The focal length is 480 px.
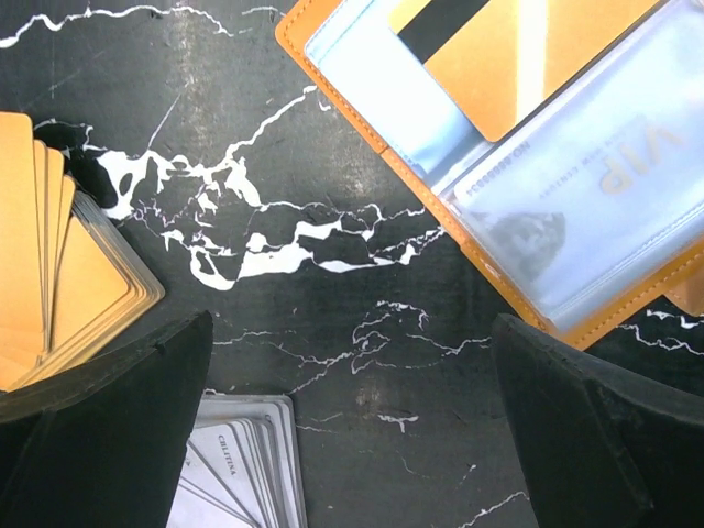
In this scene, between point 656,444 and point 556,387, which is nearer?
point 656,444

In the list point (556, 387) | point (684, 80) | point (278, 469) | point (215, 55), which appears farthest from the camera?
point (278, 469)

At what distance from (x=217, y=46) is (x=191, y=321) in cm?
10.5

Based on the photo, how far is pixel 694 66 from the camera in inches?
5.42

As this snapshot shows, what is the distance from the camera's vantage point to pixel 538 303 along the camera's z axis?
0.159 m

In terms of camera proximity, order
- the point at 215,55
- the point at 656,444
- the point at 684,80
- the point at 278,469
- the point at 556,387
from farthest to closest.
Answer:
the point at 278,469, the point at 215,55, the point at 684,80, the point at 556,387, the point at 656,444

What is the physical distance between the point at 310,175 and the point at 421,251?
51 mm

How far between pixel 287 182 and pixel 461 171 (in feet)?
0.215

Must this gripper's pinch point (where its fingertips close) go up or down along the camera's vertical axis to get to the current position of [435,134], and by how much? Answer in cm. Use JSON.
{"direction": "up", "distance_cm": 6.2}

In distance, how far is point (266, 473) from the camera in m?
0.195

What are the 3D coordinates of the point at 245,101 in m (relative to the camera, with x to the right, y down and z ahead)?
(-0.040, -0.061, 0.178)

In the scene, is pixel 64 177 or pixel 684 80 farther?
pixel 64 177

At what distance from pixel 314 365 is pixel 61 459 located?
4.97 inches

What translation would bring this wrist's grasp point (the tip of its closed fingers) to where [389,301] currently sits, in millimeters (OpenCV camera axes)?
(16, -4, 36)

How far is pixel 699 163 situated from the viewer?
0.467 feet

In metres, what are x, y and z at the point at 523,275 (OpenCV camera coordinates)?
(0.058, 0.004, 0.159)

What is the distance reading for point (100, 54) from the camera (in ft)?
0.603

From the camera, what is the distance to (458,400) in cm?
18.9

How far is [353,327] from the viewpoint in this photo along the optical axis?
0.190m

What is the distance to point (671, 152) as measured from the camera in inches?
5.64

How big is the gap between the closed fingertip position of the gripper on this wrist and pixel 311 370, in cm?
5.6

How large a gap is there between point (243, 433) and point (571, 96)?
17.0 cm

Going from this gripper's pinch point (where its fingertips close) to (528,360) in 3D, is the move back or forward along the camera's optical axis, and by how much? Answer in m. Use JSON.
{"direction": "back", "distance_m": 0.032}

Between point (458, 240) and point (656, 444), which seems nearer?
point (656, 444)

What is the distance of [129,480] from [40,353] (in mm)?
130

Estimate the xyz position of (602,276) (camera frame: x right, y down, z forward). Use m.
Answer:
(0.082, 0.004, 0.153)

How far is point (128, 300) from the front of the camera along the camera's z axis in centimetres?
18.9
